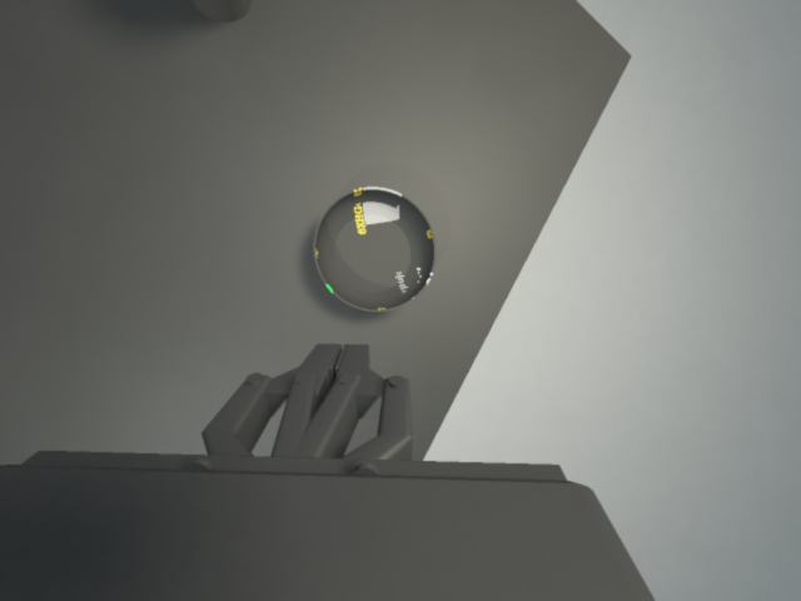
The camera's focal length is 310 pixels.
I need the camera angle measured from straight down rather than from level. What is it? ~14°
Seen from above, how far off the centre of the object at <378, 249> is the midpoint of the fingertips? ~3 in
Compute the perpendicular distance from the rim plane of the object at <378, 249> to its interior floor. ~1 in
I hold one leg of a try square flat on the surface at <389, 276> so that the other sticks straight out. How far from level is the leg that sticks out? ~90°
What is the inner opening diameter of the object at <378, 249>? ~4 in
